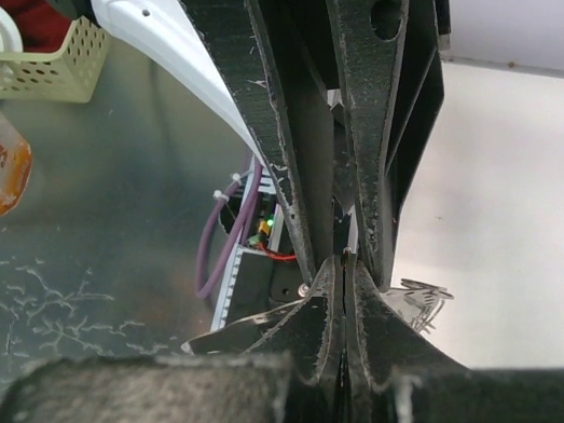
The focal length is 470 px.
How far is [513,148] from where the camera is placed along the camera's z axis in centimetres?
52.2

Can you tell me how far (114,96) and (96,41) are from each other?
68mm

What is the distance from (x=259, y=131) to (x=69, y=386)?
10.3 cm

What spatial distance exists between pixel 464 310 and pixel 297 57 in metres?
0.381

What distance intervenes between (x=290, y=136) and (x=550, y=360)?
1.358ft

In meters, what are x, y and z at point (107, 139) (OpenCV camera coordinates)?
(-0.195, -0.081, 0.561)

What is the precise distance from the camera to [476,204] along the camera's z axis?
19.43 inches

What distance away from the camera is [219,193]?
51.1 cm

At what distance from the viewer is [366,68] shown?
114 mm

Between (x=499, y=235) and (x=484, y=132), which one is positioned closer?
(x=499, y=235)

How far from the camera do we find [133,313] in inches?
18.31

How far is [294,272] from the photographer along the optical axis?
0.468 meters

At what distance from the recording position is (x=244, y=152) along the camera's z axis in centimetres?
54.1

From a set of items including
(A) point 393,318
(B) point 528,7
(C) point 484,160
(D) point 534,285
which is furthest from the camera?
(B) point 528,7

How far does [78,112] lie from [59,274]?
0.661 ft

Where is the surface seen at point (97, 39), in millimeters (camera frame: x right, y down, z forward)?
(-217, -206, 593)

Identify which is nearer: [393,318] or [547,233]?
[393,318]

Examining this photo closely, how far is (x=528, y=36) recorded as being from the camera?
1.932 ft

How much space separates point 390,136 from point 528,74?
1.792ft

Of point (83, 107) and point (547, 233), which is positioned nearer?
point (547, 233)

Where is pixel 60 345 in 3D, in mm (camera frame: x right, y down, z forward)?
(-201, 124, 457)

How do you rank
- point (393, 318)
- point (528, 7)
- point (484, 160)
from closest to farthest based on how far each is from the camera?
1. point (393, 318)
2. point (484, 160)
3. point (528, 7)

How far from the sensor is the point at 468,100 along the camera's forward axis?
55.8 centimetres
